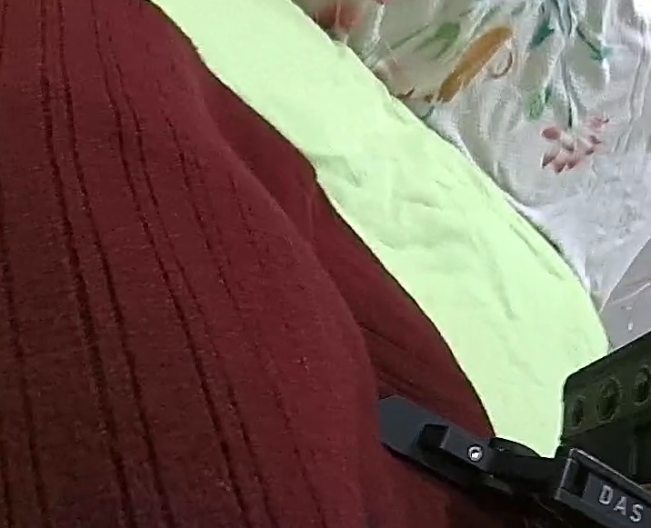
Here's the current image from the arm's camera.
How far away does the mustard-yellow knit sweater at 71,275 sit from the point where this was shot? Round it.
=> Can't see any mustard-yellow knit sweater.
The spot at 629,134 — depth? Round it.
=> 79 centimeters.
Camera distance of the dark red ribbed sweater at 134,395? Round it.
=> 7 centimeters.
